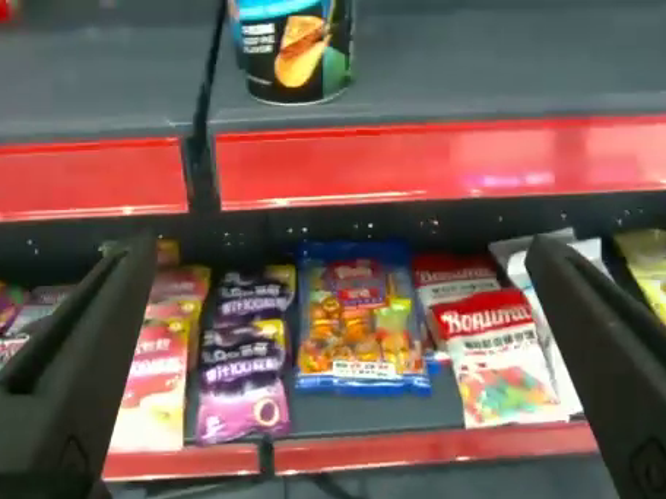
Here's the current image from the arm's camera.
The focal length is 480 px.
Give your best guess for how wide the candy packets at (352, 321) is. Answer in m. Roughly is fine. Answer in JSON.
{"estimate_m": 0.16}

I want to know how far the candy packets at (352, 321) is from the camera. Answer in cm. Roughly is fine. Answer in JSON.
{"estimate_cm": 61}

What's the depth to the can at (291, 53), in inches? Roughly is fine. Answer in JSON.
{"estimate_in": 9}

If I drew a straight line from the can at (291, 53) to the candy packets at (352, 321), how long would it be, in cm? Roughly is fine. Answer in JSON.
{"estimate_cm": 41}

